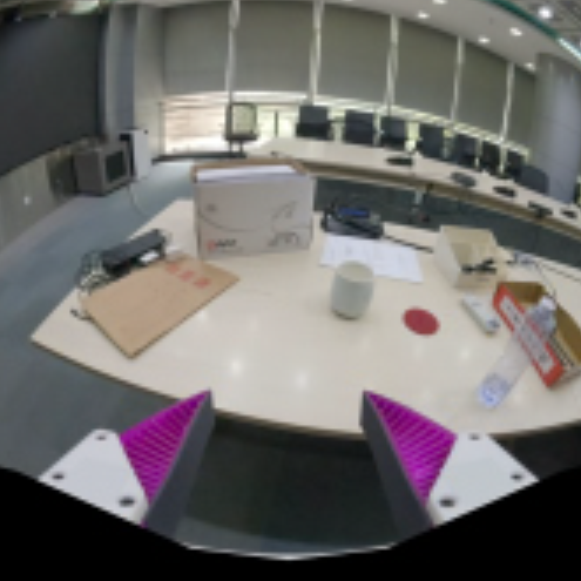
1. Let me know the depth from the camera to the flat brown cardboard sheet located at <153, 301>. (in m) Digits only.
0.660
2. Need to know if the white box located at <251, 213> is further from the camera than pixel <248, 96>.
No
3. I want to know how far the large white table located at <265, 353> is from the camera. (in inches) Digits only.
22.6
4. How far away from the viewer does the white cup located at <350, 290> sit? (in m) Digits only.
0.620
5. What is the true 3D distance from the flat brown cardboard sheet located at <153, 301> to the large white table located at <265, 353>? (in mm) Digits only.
298
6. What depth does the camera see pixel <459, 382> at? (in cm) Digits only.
52.8
